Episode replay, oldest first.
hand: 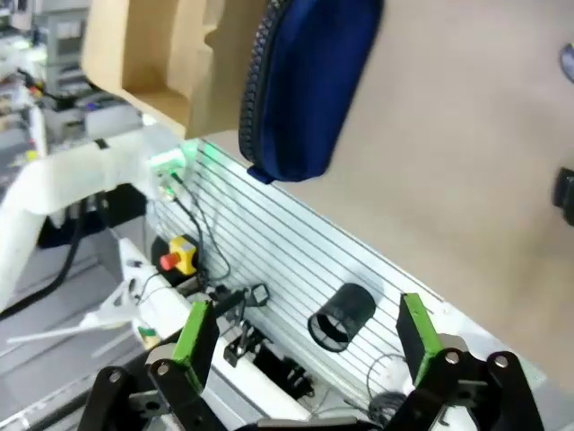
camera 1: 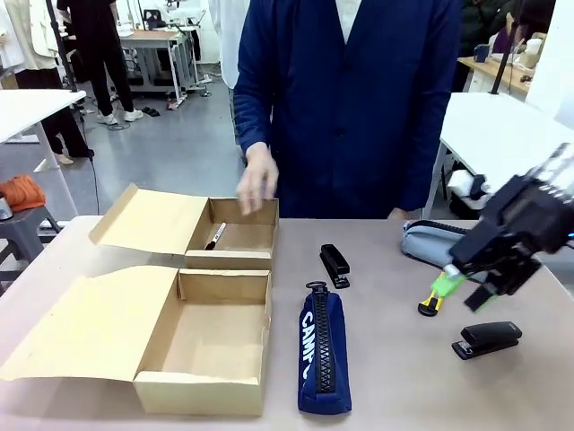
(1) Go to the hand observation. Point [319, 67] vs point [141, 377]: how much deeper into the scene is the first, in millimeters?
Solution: ~157 millimetres
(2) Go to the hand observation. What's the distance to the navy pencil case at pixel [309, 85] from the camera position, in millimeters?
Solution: ~265 millimetres
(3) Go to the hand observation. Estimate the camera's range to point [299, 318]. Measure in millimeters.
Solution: ~693 millimetres
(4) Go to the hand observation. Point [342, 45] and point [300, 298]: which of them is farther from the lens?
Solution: point [300, 298]
